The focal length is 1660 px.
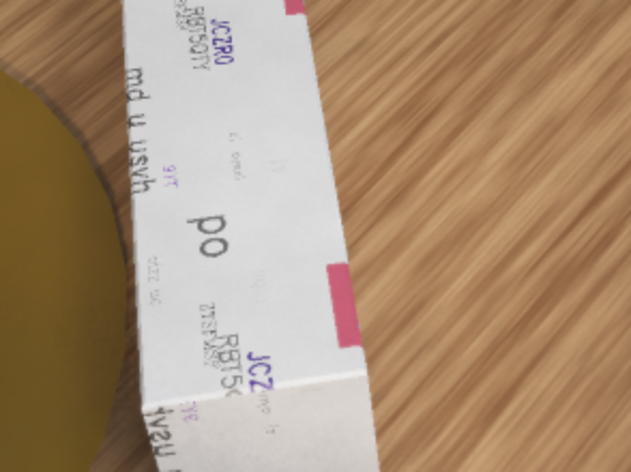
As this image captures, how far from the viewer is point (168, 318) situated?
0.33m

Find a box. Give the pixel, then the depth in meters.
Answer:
(232, 189), 0.356 meters

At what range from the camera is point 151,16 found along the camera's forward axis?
1.316 ft

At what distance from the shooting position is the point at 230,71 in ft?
1.26

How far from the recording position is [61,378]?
0.35 m

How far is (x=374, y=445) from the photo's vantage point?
13.14 inches

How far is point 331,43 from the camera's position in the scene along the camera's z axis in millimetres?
443
